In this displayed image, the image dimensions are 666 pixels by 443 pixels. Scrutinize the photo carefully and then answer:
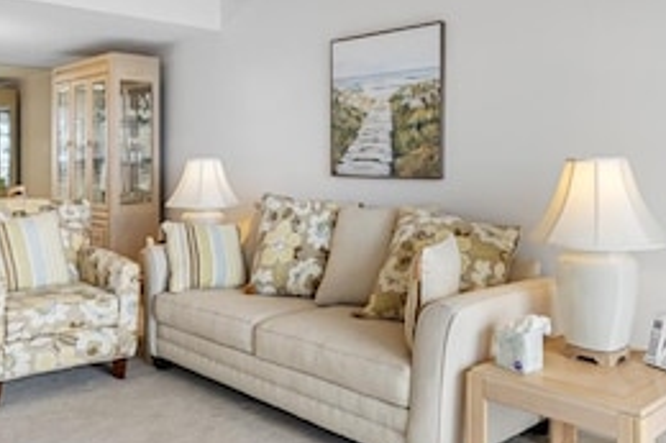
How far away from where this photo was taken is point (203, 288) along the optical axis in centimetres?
375

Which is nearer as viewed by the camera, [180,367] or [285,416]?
[285,416]

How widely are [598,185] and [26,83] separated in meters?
6.64

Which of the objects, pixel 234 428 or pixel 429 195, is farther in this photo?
pixel 429 195

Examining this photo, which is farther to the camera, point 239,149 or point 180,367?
point 239,149

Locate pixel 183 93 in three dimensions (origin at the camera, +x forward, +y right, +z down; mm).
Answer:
(5326, -1186, -1031)

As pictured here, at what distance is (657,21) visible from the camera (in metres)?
2.64

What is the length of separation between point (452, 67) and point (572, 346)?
156 cm

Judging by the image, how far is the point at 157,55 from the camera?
18.3 ft

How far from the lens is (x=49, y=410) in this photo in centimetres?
321

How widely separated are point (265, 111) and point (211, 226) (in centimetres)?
103

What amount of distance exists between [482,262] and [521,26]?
1120mm

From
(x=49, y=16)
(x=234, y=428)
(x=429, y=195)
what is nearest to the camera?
(x=234, y=428)

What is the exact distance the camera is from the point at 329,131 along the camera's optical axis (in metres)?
4.10

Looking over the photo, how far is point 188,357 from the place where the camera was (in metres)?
3.53

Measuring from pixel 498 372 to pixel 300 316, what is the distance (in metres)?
1.05

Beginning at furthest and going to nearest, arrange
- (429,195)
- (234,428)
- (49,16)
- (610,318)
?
(49,16) > (429,195) > (234,428) > (610,318)

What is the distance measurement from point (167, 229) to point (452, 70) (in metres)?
1.77

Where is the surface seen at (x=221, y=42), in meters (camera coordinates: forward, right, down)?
(4.88, -0.81, -1.33)

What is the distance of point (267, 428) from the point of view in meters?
3.01

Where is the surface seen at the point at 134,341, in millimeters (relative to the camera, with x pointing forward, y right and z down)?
(3663, -1045, 617)

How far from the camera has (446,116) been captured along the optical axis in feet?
11.3

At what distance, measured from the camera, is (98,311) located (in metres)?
3.49
